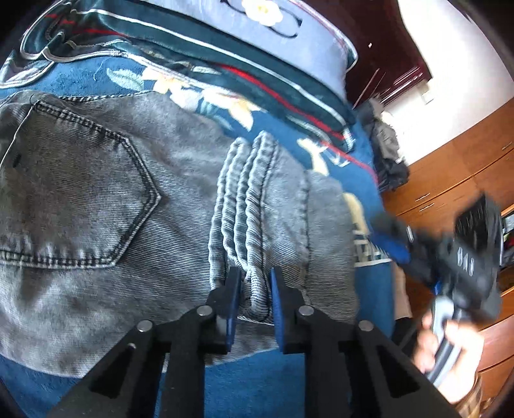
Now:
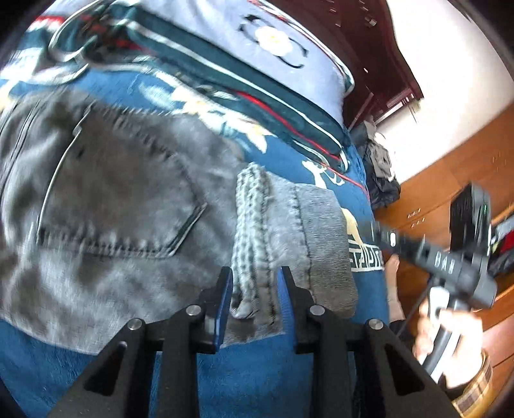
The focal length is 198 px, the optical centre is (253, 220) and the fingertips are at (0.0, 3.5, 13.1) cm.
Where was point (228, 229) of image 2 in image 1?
[193, 225]
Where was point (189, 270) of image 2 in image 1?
[135, 282]
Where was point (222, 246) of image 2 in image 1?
[183, 247]
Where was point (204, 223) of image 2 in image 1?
[158, 221]
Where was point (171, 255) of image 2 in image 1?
[113, 265]
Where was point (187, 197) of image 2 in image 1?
[135, 191]
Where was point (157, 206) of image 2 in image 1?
[99, 207]
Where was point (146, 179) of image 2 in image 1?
[87, 176]
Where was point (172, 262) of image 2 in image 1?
[113, 273]
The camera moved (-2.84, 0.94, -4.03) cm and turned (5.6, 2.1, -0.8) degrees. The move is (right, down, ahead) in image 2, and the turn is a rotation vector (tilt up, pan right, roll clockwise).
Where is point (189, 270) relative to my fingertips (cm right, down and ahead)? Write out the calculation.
Same point in image 1: (135, 282)
Lens distortion: too large to triangulate
Estimated depth ≈ 13.2 cm
Right of the camera ≈ -4.5 cm
Down from the camera ≈ 3.6 cm
Offset = (right, down, depth) − fingertips = (-4.5, 3.6, 13.2) − (0.0, 3.5, 13.1) = (-4.5, 0.1, 0.1) cm
Would the fingertips close on that exact spot? maybe
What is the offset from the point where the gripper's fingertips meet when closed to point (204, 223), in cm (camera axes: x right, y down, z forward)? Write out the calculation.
Same point in image 1: (158, 221)
Lens distortion: too large to triangulate
Estimated depth ≈ 15.8 cm
Right of the camera = (x − centre x) × depth / focal length = (204 − 253) × 15.8 / 198 = -3.9 cm
Down from the camera = (y − centre y) × depth / focal length = (223 − 220) × 15.8 / 198 = 0.2 cm
Offset = (right, down, depth) − fingertips = (-3.9, 0.2, 15.8) − (0.0, 3.5, 13.1) = (-3.9, -3.3, 2.7) cm
Would the fingertips close on that exact spot? no
